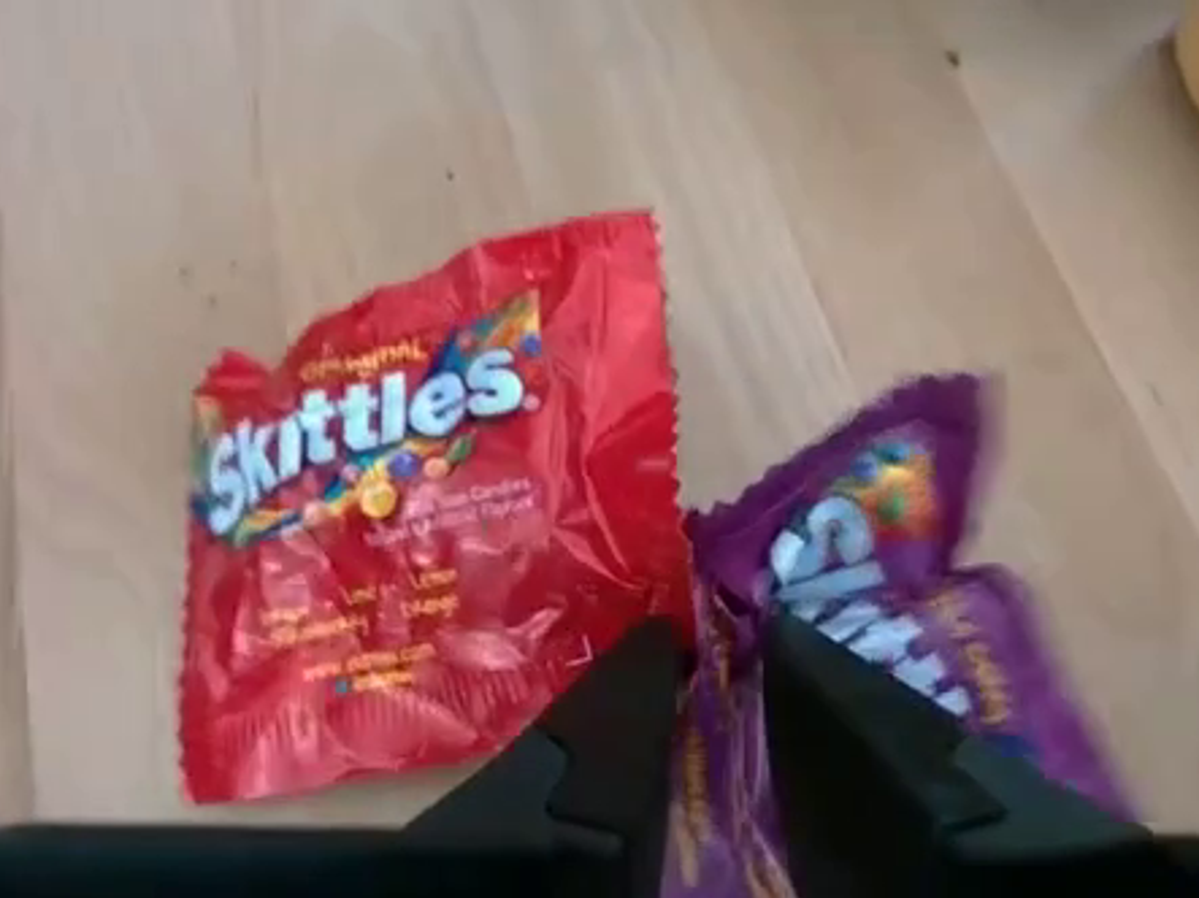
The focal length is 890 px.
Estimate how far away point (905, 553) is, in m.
0.110
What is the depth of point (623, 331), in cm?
11.0
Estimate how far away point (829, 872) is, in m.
0.081
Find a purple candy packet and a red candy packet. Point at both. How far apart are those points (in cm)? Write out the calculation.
Purple candy packet: at (829, 545), depth ≈ 10.8 cm
Red candy packet: at (437, 542), depth ≈ 11.0 cm
Gap in the image plane ≈ 4.8 cm
Depth gap = 11.0 - 10.8 = 0.2 cm
Distance = sqrt(gap in the image plane^2 + depth gap^2) = sqrt(4.8^2 + 0.2^2) = 4.8 cm
